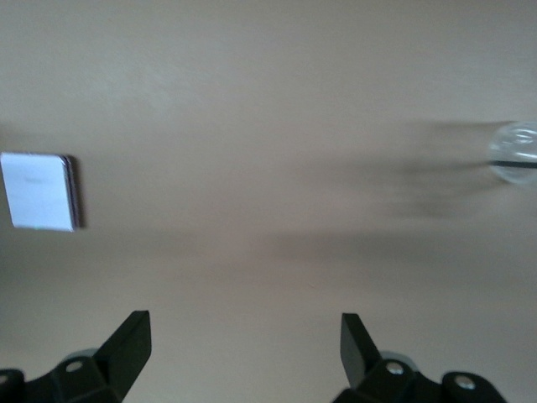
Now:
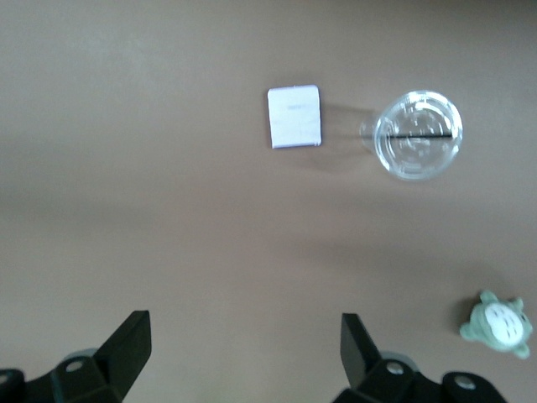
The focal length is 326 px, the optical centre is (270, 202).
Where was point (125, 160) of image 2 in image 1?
[159, 237]
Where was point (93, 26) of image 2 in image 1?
[94, 64]
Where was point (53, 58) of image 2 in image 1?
[48, 116]
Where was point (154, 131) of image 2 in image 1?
[193, 194]
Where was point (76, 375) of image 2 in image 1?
on the gripper
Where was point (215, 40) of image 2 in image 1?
[263, 56]
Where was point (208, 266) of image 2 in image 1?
[284, 359]
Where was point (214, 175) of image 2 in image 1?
[281, 242]
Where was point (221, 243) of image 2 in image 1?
[299, 328]
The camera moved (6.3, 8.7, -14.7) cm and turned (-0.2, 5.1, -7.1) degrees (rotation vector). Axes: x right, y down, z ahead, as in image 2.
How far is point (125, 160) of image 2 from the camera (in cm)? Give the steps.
Match in image 1: (159, 237)
Lens distortion: small
Without the rotation = (159, 237) rotated by (0.2, -5.1, 7.1) degrees = (122, 221)
Disparity in y = 221 - 160 = 61 px
Pixels from centre = 221 - 202 = 19 px
Depth = (focal length × move down - pixels from centre × move ahead) / disparity = (326 × 8.7 - 19 × (-14.7)) / 61 = (2836.2 - (-279.3)) / 61 = 3115.5 / 61 = 51.1 cm
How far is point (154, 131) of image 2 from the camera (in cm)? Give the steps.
Match in image 1: (193, 194)
Lens distortion: small
Without the rotation = (193, 194) rotated by (0.2, -5.1, 7.1) degrees = (163, 181)
Disparity in y = 181 - 131 = 50 px
Pixels from centre = 181 - 202 = -21 px
Depth = (focal length × move down - pixels from centre × move ahead) / disparity = (326 × 8.7 - (-21) × (-14.7)) / 50 = (2836.2 - 308.7) / 50 = 2527.5 / 50 = 50.5 cm
